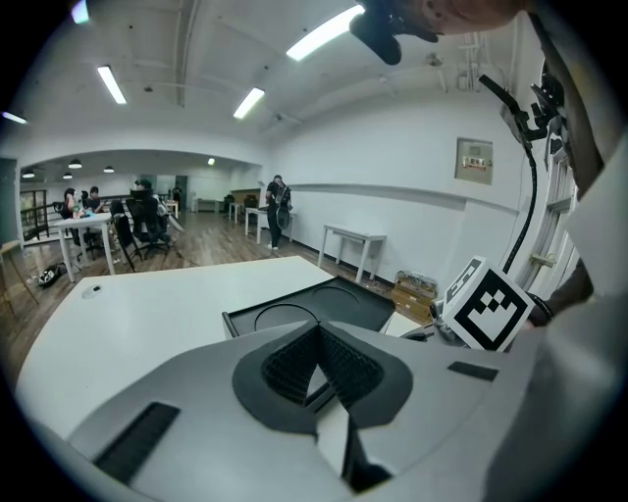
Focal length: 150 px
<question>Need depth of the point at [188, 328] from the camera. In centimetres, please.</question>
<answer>20</answer>
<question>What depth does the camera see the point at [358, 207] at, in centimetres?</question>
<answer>236</answer>
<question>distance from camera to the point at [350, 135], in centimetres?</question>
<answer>220</answer>
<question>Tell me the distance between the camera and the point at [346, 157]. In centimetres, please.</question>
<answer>232</answer>
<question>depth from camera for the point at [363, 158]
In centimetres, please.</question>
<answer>212</answer>
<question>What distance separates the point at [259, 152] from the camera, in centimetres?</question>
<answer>380</answer>
